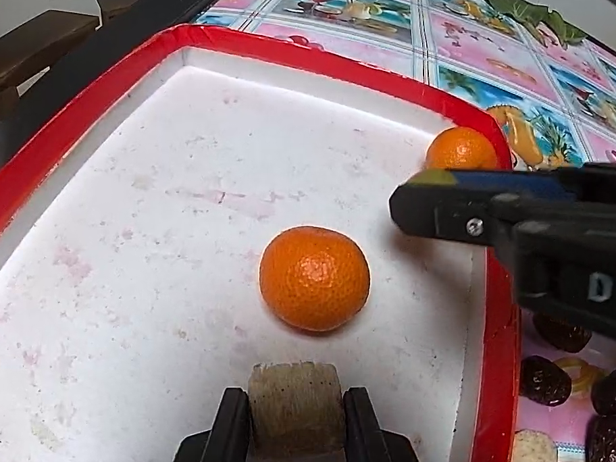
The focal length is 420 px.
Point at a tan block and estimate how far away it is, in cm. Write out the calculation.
Position in the image: (294, 409)
Edge pixels: (291, 363), (301, 456)
Span in pixels = sqrt((301 - 291)^2 + (456 - 363)^2) = 94 px
Actual span: about 2.7 cm
Depth = focal length * actual span / span in pixels = 420 * 2.7 / 94 = 12.1 cm
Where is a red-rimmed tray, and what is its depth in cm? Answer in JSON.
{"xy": [207, 36], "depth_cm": 21.4}
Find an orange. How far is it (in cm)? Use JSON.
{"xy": [315, 279], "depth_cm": 12.6}
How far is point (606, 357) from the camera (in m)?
0.166
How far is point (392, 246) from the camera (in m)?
0.175
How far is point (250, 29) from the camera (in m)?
0.275
